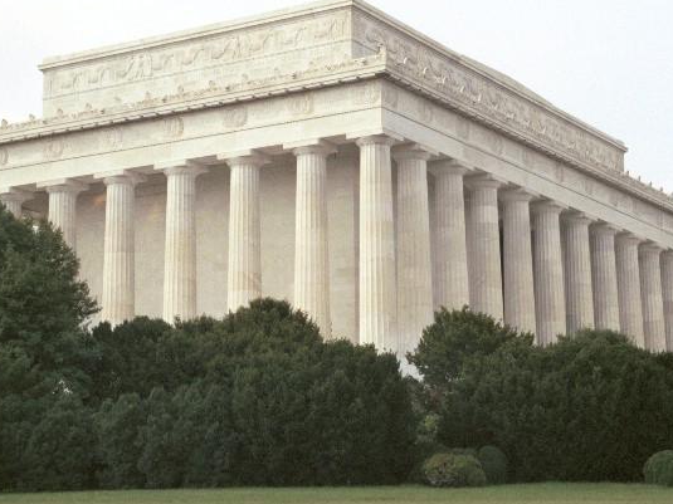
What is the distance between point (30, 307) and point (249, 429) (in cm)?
1304

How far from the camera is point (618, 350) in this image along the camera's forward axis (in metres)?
68.0

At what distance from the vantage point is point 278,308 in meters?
76.6

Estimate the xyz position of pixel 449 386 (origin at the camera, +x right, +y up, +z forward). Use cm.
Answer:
(540, -642, 7128)

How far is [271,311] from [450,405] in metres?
12.6

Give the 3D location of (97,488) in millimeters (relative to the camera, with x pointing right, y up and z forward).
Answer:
(-9687, -9585, 60696)

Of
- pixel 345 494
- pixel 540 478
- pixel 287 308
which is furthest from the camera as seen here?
pixel 287 308

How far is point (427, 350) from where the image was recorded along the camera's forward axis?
242ft

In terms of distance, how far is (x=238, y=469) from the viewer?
60.5m

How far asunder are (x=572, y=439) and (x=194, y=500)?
63.8 feet

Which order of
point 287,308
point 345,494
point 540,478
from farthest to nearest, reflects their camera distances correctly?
point 287,308
point 540,478
point 345,494

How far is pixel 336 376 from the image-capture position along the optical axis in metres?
62.5

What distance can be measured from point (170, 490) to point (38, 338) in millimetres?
12277

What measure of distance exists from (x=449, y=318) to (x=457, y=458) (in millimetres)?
16348

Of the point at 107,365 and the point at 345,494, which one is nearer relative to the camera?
the point at 345,494

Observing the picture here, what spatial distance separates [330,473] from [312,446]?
4.36 feet

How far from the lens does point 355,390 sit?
62.5m

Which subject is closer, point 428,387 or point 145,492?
point 145,492

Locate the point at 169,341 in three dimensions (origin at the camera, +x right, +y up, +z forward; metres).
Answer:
(-7.68, -4.10, 68.74)

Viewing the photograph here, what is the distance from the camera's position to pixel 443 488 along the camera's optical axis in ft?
193

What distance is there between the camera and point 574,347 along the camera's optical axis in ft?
227

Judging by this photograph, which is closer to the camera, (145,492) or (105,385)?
(145,492)

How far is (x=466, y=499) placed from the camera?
51.3 metres
